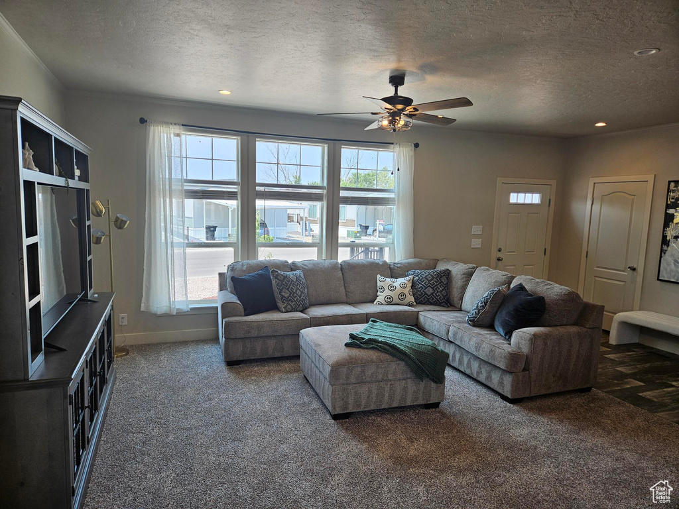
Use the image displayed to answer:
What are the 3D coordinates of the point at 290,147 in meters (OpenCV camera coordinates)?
(-0.59, -1.27, 5.03)

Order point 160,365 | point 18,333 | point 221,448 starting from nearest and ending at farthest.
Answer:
point 18,333 → point 221,448 → point 160,365

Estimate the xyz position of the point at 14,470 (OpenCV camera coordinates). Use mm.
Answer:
(-1461, 972, 1904)

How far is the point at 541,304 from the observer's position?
141 inches

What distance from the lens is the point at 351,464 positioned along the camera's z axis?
2.53 m

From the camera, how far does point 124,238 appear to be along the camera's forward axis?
4.47 m

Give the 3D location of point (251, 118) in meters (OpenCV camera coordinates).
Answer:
(-0.99, -1.54, 4.78)

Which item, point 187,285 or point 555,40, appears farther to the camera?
point 187,285

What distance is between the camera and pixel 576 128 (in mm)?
5320

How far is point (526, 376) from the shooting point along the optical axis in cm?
339

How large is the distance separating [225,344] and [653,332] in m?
4.93

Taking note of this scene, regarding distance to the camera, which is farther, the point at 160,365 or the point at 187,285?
the point at 187,285

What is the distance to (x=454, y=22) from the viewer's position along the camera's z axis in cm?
235

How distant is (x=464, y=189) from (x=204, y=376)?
404 centimetres

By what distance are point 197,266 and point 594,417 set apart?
407cm

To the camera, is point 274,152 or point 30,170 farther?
point 274,152

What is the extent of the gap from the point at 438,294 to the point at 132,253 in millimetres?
3391

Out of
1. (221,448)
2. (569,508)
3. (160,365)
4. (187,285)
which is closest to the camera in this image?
(569,508)

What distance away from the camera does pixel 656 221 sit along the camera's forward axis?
5.05m

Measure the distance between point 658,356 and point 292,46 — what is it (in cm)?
498

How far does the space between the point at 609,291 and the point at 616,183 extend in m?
1.41

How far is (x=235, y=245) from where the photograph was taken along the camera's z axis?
16.2 ft

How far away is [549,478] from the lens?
245 centimetres
